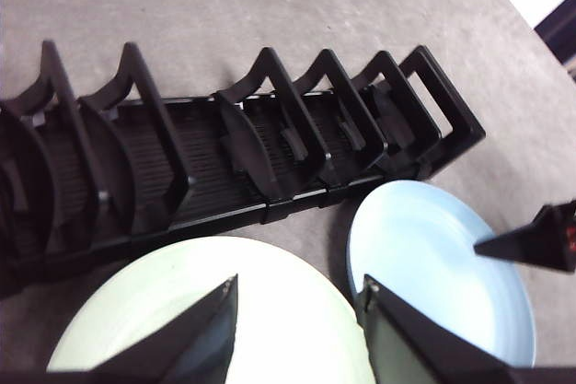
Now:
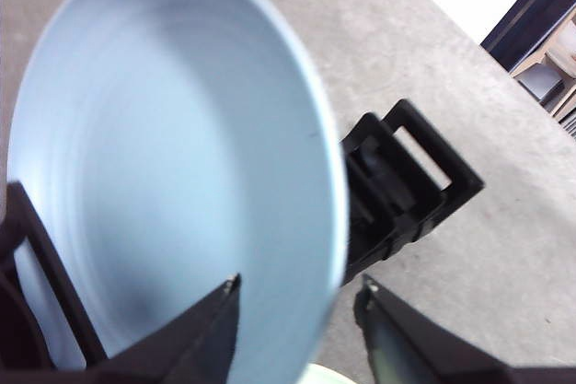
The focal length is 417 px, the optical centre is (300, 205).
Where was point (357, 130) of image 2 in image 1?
[370, 68]
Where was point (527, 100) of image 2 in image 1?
[565, 82]
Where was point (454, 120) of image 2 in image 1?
[480, 85]
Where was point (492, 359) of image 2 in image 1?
on the gripper
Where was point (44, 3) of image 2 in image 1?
out of view
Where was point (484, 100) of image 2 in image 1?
[517, 73]
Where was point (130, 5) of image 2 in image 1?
out of view
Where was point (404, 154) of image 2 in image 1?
[410, 94]
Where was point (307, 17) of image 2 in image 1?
out of view
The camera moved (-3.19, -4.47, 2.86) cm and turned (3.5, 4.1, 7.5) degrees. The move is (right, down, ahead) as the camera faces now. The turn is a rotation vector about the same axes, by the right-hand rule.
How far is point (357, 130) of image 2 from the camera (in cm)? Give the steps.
Same point in image 1: (370, 68)
Lens distortion: small
With the camera's turn undone = (370, 68) rotated by (-3.5, -4.1, -7.5) degrees = (322, 91)
Parallax in y = 91 - 130 = -39 px
Pixels from centre = 91 - 205 = -114 px
Depth = (focal length * move down - pixels from centre * move ahead) / parallax = (417 * (-4.47) - (-114) * 2.86) / (-39) = (-1863.99 - (-326.04)) / (-39) = -1537.95 / (-39) = 39.4 cm
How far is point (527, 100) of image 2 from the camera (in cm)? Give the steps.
Same point in image 1: (565, 82)
Lens distortion: small
With the camera's turn undone = (565, 82) rotated by (-3.5, -4.1, -7.5) degrees = (505, 84)
Parallax in x = 505 - 527 = -22 px
Pixels from centre = 505 - 300 = 205 px
Depth = (focal length * move right - pixels from centre * move ahead) / parallax = (417 * (-3.19) - 205 * 2.86) / (-22) = (-1330.23 - 586.3) / (-22) = -1916.53 / (-22) = 87.1 cm
